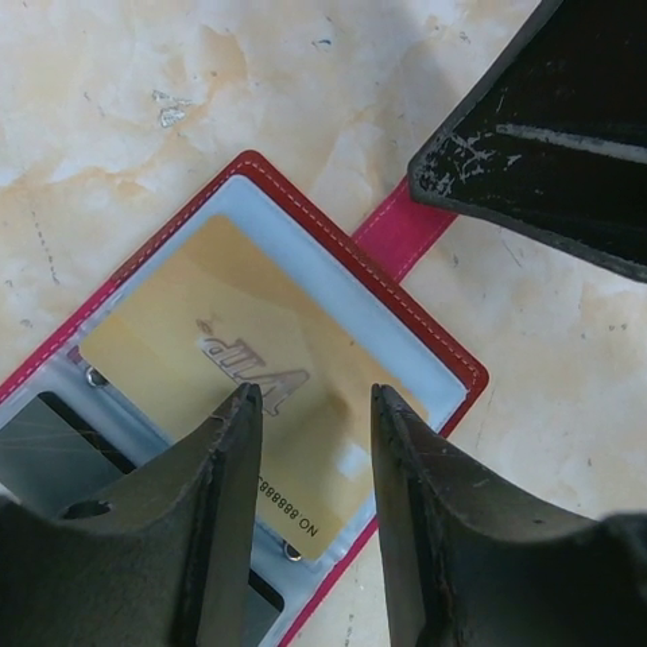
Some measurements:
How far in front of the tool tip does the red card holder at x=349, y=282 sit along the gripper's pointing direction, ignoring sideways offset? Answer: ~1.5in.
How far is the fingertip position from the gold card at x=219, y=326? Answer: ~1.3in.
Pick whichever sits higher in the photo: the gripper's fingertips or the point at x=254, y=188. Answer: The point at x=254, y=188.
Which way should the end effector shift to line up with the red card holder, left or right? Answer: Right.
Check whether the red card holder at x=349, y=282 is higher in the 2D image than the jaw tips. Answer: Yes.
